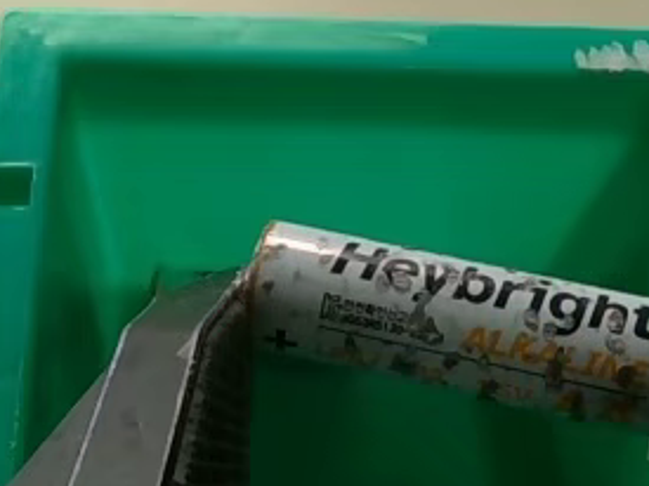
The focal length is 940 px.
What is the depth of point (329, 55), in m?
0.151
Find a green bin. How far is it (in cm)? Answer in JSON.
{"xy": [149, 133], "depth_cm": 15.8}
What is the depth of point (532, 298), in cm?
9.6
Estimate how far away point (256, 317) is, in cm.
9.9
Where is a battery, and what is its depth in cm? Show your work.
Location: (496, 333)
Edges: (471, 393), (498, 268)
Span in pixels = √((498 - 471)² + (393 - 268)²) = 128 px
Real span ≈ 1.3 cm
Depth = focal length · real span / span in pixels = 940 · 1.3 / 128 = 9.5 cm
